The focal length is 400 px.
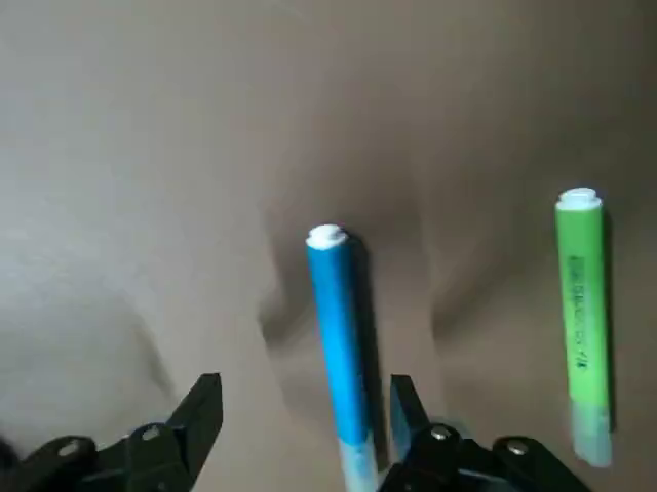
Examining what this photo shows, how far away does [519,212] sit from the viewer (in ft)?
0.518

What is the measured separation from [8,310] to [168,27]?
13.1 cm

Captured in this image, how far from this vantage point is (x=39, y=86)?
139mm

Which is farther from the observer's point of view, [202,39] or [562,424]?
[562,424]

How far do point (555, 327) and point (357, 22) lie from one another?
14.9cm

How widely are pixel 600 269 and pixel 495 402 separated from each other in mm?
76

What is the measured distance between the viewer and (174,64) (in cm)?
13.8

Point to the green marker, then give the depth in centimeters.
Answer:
(581, 319), 16.4 centimeters

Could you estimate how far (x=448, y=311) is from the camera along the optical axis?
0.556 ft

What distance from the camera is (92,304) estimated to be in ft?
0.536

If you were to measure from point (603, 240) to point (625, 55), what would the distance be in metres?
0.067

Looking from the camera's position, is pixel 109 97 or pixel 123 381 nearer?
pixel 109 97

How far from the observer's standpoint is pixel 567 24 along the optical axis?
13.8cm

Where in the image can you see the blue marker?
(340, 338)

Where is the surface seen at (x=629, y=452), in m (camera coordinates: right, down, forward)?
(0.148, 0.101, 0.195)

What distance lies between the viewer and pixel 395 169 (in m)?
0.151

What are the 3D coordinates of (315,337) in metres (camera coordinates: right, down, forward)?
(-0.006, 0.039, 0.171)

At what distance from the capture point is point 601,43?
5.53 inches
